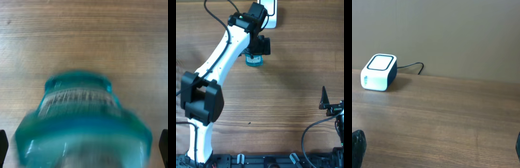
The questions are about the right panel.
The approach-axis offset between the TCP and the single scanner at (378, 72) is 15.2 in.
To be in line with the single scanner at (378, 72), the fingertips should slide 7.9 in left.
